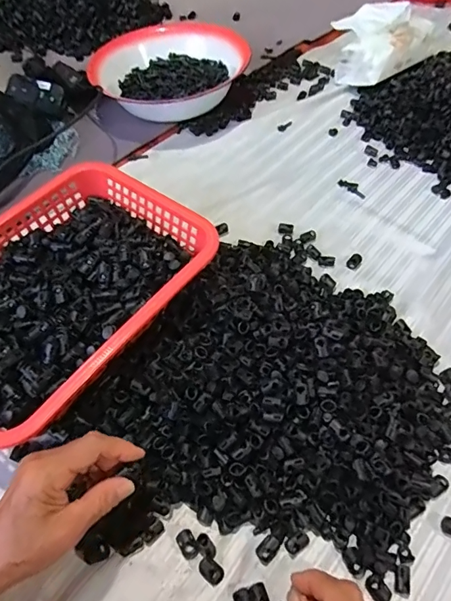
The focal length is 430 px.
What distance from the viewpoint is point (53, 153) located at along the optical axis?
25.19 inches

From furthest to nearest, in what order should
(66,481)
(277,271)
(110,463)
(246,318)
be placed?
(277,271) > (246,318) > (110,463) > (66,481)

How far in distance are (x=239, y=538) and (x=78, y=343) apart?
0.225 metres

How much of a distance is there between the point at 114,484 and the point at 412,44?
2.570 feet

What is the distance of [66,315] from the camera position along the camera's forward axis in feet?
1.426

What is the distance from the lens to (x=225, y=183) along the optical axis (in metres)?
0.622

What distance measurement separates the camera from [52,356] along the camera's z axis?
0.402 metres

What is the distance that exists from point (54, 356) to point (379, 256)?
397 mm

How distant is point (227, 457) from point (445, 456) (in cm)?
20.5

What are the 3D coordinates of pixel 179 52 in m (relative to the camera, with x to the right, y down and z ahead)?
(-0.080, -0.429, 0.751)

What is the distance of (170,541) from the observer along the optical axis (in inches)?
14.68

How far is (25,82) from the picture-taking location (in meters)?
0.679

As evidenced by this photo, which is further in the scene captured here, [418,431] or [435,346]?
[435,346]

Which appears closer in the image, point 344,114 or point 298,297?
point 298,297

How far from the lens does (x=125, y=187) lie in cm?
52.0

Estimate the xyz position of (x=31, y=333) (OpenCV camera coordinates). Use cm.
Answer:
(-18.2, 3.1, 40.7)

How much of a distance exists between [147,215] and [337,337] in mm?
262

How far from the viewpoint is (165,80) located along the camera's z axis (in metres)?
0.726

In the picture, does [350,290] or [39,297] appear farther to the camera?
[350,290]

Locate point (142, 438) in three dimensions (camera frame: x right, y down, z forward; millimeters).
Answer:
(-77, 128, 402)

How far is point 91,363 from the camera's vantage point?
37.8 cm

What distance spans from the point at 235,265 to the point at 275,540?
0.919 feet

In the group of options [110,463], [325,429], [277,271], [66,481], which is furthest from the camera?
[277,271]
